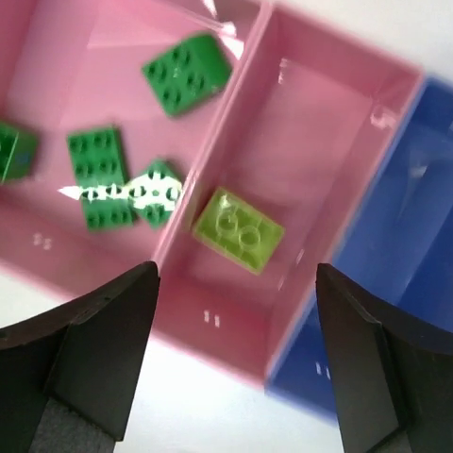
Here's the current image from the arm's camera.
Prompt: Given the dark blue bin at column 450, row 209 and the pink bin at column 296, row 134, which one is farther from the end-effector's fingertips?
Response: dark blue bin

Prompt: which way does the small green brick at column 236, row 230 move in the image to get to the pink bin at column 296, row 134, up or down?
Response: up

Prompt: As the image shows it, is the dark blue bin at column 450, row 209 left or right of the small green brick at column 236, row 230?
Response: right

